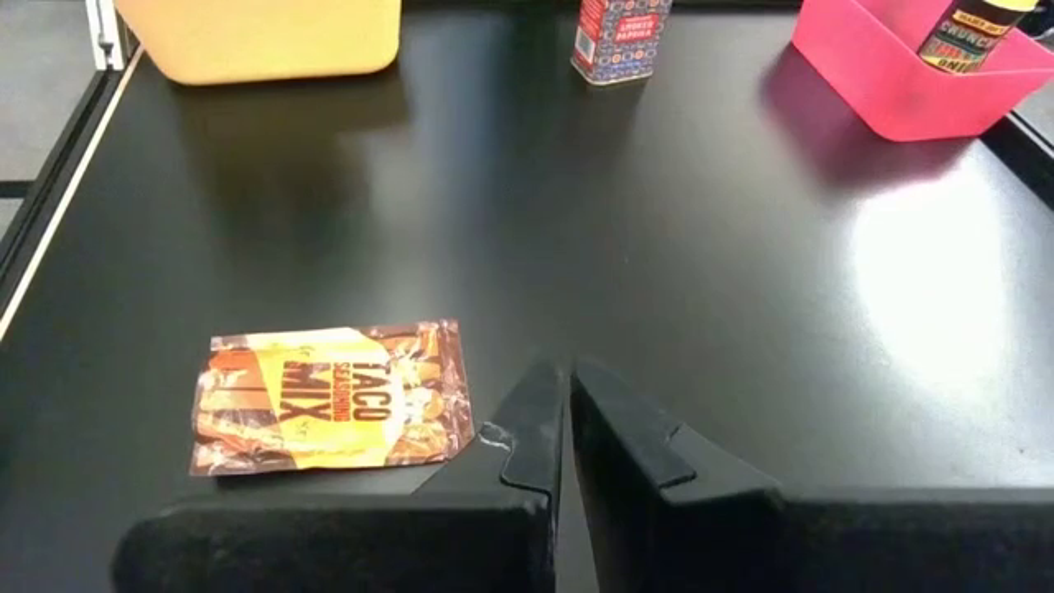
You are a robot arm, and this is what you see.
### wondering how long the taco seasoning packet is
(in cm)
approx. 12.4 cm

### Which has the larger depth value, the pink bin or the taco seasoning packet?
the pink bin

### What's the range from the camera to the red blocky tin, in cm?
approx. 43.9 cm

